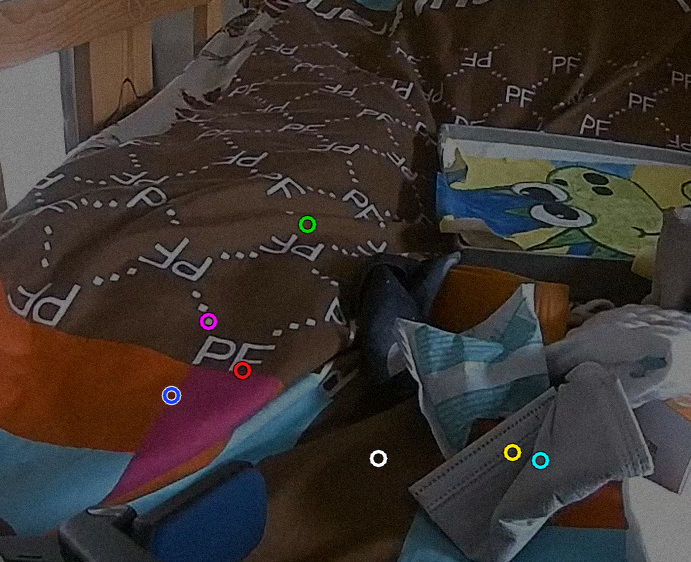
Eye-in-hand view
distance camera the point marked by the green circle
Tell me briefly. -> Around 44.5 centimeters.
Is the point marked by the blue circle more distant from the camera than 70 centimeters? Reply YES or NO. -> NO.
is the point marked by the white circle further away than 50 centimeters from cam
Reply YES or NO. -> NO.
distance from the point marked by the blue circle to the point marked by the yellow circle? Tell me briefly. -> ~14.8 centimeters
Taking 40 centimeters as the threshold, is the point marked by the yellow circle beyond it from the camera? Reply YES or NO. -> NO.
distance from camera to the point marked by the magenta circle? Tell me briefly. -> I'd estimate 35.5 centimeters.
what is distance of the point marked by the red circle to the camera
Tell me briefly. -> Its depth is about 33.1 centimeters.
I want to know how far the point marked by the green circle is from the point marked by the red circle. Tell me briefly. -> Looks like 13.8 centimeters.
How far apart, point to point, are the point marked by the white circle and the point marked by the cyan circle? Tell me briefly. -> They're about 7.5 centimeters apart.
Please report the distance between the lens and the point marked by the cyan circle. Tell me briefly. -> Close to 28.7 centimeters.
